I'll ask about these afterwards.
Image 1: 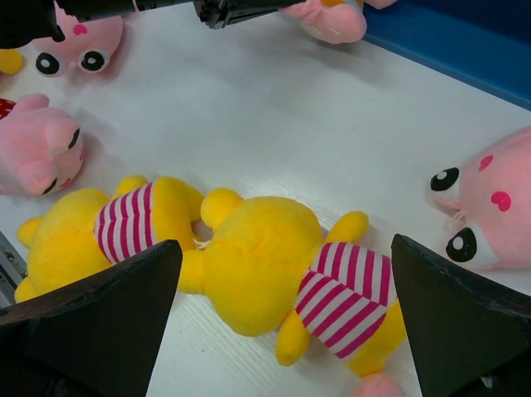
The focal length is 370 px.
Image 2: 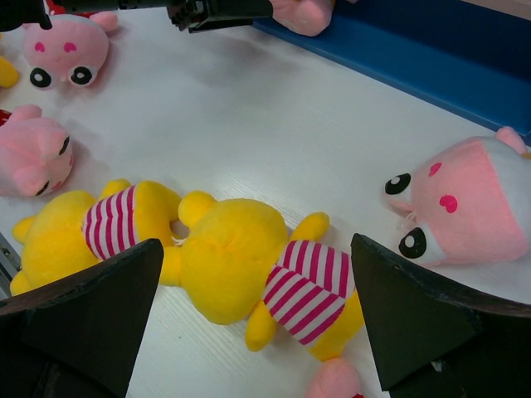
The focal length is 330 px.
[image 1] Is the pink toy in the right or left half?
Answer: left
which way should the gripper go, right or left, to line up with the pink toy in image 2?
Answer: left
